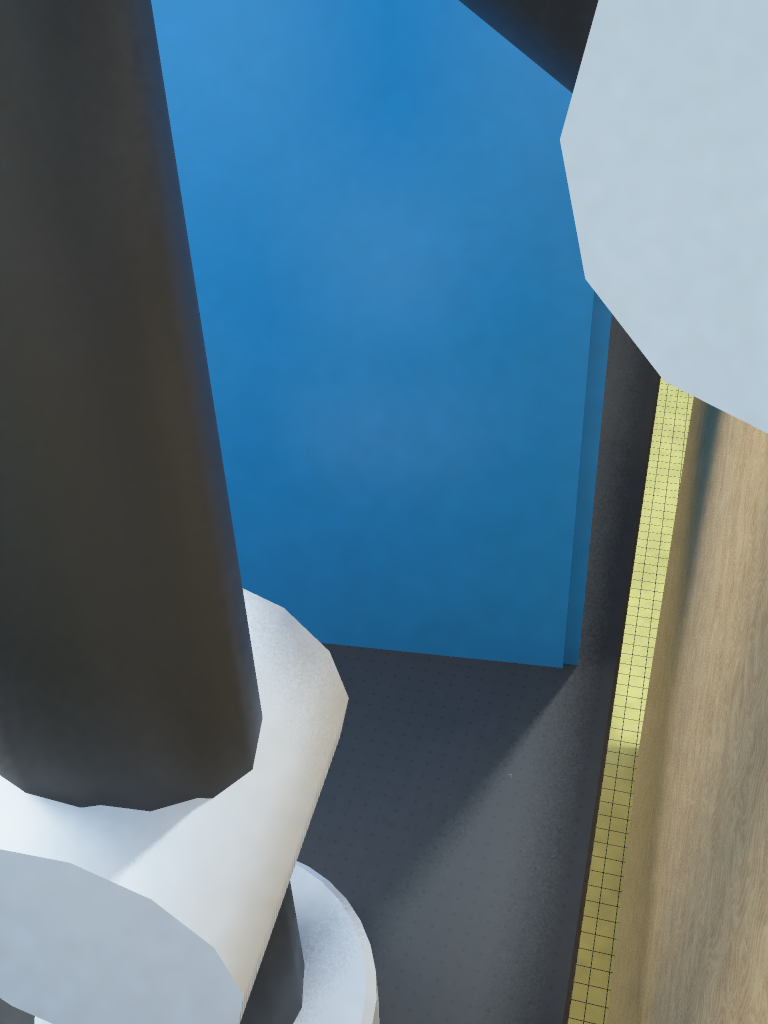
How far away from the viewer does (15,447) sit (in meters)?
0.225

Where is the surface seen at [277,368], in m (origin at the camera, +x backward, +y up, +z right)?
(-0.525, 0.070, -0.052)

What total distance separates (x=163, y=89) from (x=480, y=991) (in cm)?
39.4

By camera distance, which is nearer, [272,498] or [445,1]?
[445,1]

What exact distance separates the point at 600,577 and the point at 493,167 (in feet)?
1.007

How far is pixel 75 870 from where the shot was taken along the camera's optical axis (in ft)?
0.939

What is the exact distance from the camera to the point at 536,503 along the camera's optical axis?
546 mm

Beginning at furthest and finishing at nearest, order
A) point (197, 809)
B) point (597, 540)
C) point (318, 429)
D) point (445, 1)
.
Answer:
point (597, 540) > point (318, 429) > point (445, 1) > point (197, 809)

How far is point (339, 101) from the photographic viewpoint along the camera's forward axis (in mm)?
439

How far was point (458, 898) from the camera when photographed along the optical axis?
0.503m

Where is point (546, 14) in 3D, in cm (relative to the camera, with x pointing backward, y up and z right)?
(-17.4, 8.0, 2.6)

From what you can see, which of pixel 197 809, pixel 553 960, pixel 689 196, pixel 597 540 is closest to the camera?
pixel 689 196

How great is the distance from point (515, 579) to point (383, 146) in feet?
0.791

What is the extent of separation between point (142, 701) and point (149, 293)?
0.359 ft

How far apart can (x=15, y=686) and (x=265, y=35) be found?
284 mm

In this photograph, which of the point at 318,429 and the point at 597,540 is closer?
the point at 318,429

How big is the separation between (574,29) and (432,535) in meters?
0.408

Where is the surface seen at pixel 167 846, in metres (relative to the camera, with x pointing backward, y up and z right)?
(-0.298, -0.092, -0.060)

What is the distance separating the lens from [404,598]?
1.982 ft

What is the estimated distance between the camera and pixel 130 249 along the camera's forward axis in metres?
0.217

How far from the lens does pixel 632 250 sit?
0.572 feet

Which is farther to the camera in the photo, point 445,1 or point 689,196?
point 445,1

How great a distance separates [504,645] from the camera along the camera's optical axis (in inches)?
24.10
